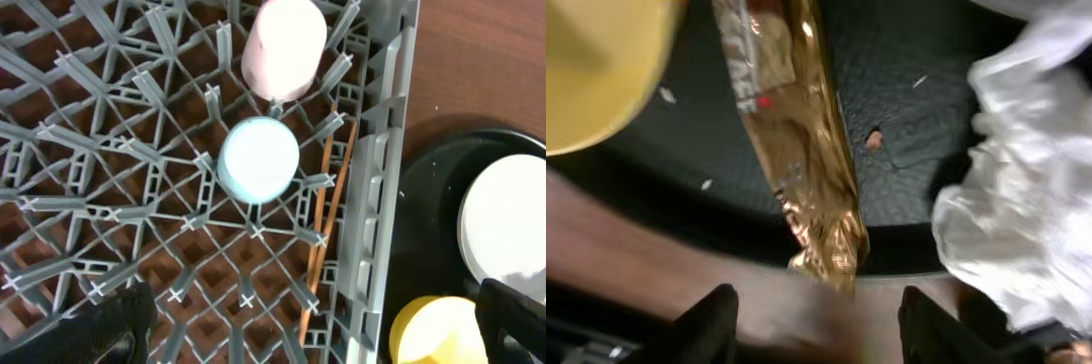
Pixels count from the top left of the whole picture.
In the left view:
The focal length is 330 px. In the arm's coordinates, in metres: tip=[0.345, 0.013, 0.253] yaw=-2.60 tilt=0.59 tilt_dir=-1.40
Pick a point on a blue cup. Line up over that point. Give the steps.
Blue cup: at (259, 160)
Where the gripper would land: (259, 236)
Error right in the picture ≈ -0.008 m
Error up in the picture ≈ 0.064 m
Picture right, in the arm's axes = (cos(yaw), sin(yaw)) = (cos(-2.60), sin(-2.60)) = (-0.857, -0.516)
Picture up, in the arm's axes = (-sin(yaw), cos(yaw)) = (0.516, -0.857)
Move = error right × picture right + error up × picture up = -0.008 × (-0.857, -0.516) + 0.064 × (0.516, -0.857) = (0.040, -0.051) m
New position = tip + move = (0.345, 0.013) + (0.040, -0.051) = (0.385, -0.038) m
Distance to move = √(0.040² + (-0.051)²) = 0.065 m
Lined up already (within 0.02 m)? 0.065 ≥ 0.02, so no
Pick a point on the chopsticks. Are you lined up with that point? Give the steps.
Chopsticks: at (332, 215)
Where the gripper would land: (259, 236)
Error right in the picture ≈ 0.076 m
Error up in the picture ≈ 0.022 m
Picture right, in the arm's axes = (cos(yaw), sin(yaw)) = (cos(-2.60), sin(-2.60)) = (-0.857, -0.516)
Picture up, in the arm's axes = (-sin(yaw), cos(yaw)) = (0.516, -0.857)
Move = error right × picture right + error up × picture up = 0.076 × (-0.857, -0.516) + 0.022 × (0.516, -0.857) = (-0.054, -0.058) m
New position = tip + move = (0.345, 0.013) + (-0.054, -0.058) = (0.291, -0.045) m
Distance to move = √((-0.054)² + (-0.058)²) = 0.079 m
Lined up (within 0.02 m)? 0.079 ≥ 0.02, so no
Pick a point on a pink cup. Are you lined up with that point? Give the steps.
Pink cup: at (285, 42)
Where the gripper would land: (259, 236)
Error right in the picture ≈ 0.010 m
Error up in the picture ≈ 0.158 m
Picture right, in the arm's axes = (cos(yaw), sin(yaw)) = (cos(-2.60), sin(-2.60)) = (-0.857, -0.516)
Picture up, in the arm's axes = (-sin(yaw), cos(yaw)) = (0.516, -0.857)
Move = error right × picture right + error up × picture up = 0.010 × (-0.857, -0.516) + 0.158 × (0.516, -0.857) = (0.073, -0.141) m
New position = tip + move = (0.345, 0.013) + (0.073, -0.141) = (0.418, -0.128) m
Distance to move = √(0.073² + (-0.141)²) = 0.159 m
Lined up (within 0.02 m)? 0.159 ≥ 0.02, so no
